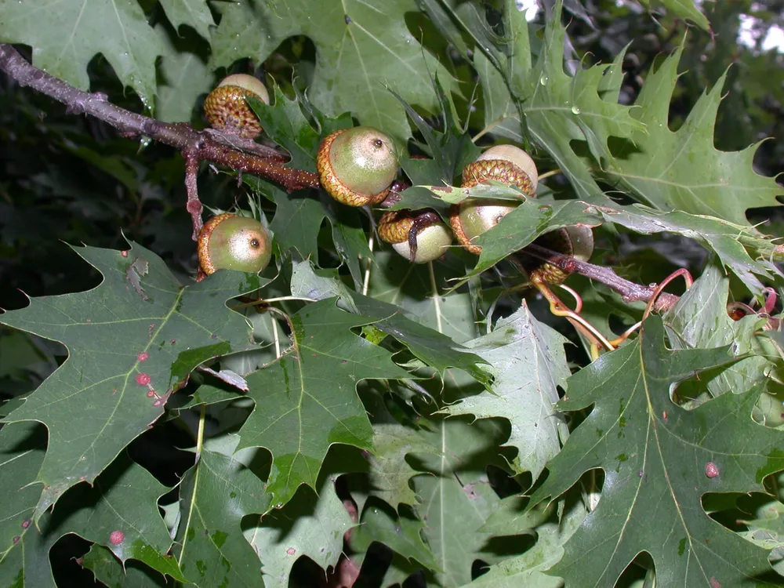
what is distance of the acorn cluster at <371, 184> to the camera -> About 27.7cm from the camera.
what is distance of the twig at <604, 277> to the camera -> About 28.7cm from the camera.
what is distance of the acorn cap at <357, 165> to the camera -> About 27.4cm from the camera.
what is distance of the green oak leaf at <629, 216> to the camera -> About 25.1cm from the camera.
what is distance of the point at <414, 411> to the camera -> About 30.1cm from the camera.
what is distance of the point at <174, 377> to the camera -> About 24.6cm from the camera.
